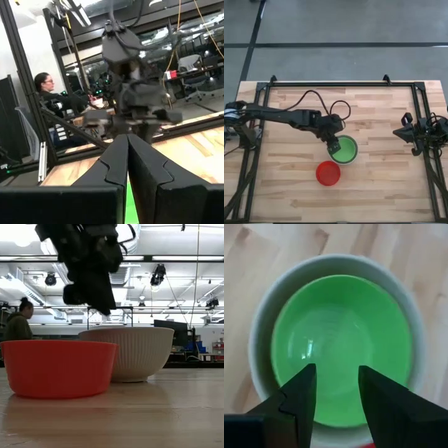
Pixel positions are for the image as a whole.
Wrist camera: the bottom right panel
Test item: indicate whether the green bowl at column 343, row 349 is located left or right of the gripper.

right

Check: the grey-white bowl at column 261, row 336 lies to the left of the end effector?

yes

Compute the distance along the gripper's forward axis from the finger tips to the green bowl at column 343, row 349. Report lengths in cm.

9.7 centimeters

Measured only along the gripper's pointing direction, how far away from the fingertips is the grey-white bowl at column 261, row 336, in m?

0.038 meters

